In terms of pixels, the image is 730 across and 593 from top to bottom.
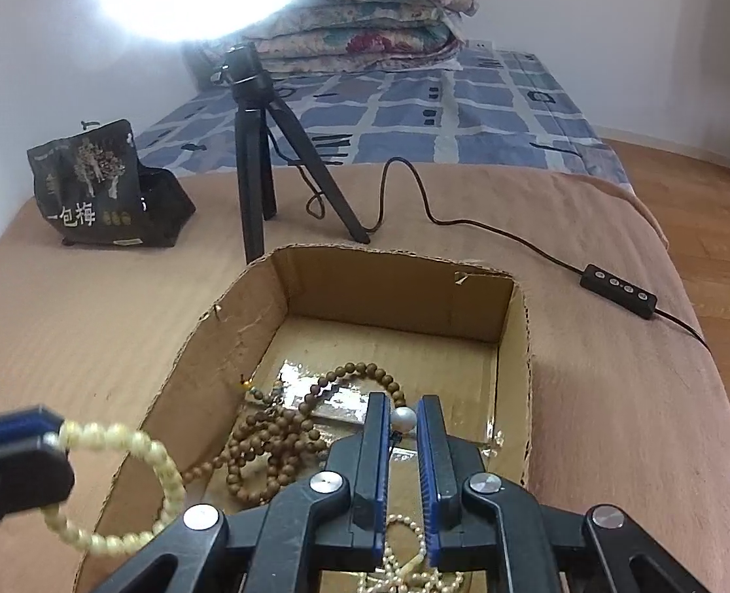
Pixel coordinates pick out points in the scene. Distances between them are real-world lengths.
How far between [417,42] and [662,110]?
1094mm

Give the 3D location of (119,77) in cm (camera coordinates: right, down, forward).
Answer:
(-59.3, -51.4, 71.8)

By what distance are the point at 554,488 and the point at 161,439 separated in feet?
0.703

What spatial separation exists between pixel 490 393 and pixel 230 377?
160 mm

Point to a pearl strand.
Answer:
[399,590]

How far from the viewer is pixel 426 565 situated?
0.163 m

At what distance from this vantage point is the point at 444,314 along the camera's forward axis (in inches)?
9.98

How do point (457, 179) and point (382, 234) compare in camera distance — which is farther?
point (457, 179)

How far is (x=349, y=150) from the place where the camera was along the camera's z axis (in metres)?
0.548

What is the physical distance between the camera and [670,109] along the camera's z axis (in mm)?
1130

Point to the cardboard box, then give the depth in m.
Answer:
[393, 270], 0.247 m

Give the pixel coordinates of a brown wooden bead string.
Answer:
(275,446)

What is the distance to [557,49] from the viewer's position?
113.9 centimetres

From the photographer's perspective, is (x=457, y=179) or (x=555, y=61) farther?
(x=555, y=61)

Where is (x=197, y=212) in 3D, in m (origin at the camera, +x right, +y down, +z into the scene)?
(-0.200, -0.099, 0.444)

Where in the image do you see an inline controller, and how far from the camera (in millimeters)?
(619, 289), 279 millimeters

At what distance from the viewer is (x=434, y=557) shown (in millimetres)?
67

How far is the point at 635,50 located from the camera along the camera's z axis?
1033 millimetres

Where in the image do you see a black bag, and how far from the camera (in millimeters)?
(99, 191), 374 millimeters

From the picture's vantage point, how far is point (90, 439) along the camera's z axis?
87 mm

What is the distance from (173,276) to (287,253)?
17.0 centimetres

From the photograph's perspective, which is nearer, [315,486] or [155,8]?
[315,486]
